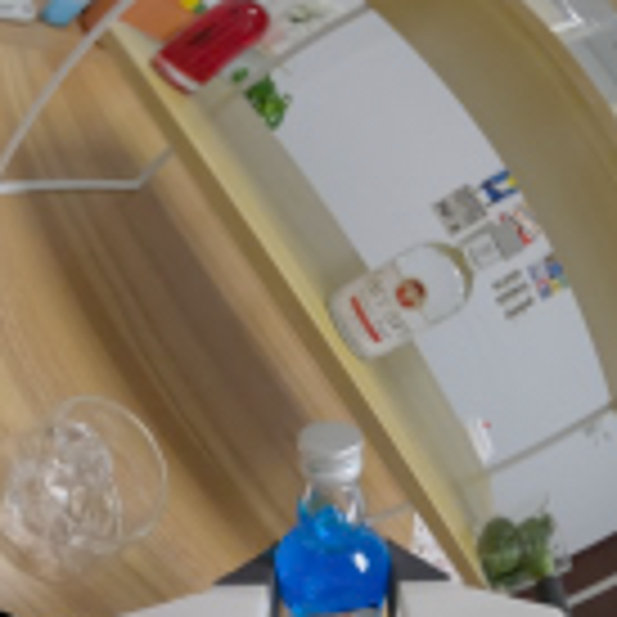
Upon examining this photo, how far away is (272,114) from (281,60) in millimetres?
1066

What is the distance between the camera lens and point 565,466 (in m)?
1.90

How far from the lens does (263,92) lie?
49.49 inches

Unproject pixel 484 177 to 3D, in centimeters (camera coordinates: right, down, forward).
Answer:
(86.0, -67.7, 175.4)

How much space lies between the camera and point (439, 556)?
1.782 feet

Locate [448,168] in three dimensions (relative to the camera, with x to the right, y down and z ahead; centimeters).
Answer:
(68.2, -71.5, 179.6)

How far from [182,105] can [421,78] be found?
6.536 ft

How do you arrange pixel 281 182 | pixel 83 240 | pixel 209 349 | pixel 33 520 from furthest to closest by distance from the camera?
pixel 209 349, pixel 83 240, pixel 281 182, pixel 33 520

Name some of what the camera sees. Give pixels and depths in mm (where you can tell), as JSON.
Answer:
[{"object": "red bottle", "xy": [218, 42], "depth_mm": 175}, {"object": "orange label", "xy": [407, 294], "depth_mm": 173}, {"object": "two-level wooden shelf", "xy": [542, 137], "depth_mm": 193}, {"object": "pale cap", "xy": [331, 452]}, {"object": "green plant", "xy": [520, 551], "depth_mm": 174}]

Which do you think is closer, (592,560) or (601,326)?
(601,326)

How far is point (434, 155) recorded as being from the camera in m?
1.80

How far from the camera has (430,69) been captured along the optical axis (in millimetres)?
1699

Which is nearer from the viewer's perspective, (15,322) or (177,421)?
(15,322)

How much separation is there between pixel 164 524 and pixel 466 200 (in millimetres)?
1939

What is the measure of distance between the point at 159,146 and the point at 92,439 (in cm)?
47.0

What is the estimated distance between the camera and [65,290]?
0.25m

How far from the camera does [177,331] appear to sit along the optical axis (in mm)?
345

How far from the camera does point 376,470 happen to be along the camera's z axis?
0.53 meters
